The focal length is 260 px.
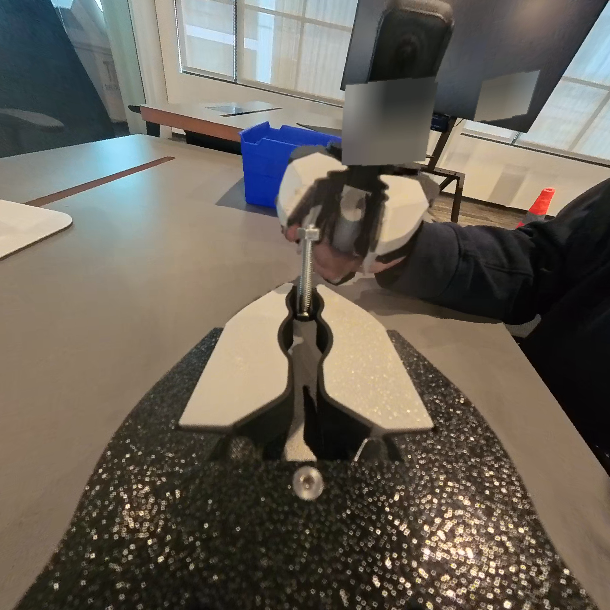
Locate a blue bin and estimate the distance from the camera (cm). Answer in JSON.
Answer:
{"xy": [267, 165], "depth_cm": 39.6}

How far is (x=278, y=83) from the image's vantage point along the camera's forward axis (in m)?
3.281

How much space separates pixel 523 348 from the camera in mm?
286

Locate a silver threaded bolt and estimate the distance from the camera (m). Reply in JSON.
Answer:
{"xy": [307, 267], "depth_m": 0.116}

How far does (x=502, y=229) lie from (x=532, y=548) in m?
0.340

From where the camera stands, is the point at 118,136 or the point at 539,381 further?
the point at 118,136

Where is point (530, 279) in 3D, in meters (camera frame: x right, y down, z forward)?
(0.244, -0.028, 0.277)

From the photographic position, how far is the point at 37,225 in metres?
0.285

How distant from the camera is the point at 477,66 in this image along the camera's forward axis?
2.003m

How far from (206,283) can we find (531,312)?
0.367 metres

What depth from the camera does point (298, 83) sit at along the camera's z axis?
3255mm

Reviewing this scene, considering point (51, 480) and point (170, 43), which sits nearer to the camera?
point (51, 480)

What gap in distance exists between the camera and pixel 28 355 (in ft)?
0.570

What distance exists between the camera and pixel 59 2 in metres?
2.479

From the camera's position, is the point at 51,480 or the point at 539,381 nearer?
the point at 51,480

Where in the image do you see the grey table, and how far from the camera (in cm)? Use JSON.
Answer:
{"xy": [132, 264], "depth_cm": 26.7}

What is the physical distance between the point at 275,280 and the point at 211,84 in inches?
168.35

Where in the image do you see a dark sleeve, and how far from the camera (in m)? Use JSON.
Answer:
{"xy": [478, 264], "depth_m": 0.271}

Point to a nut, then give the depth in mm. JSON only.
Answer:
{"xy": [308, 234], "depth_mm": 112}

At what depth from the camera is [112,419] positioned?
0.153 m

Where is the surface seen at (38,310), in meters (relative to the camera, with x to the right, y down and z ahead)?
(-0.211, 0.005, 0.203)

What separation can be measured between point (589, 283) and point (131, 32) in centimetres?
462.5
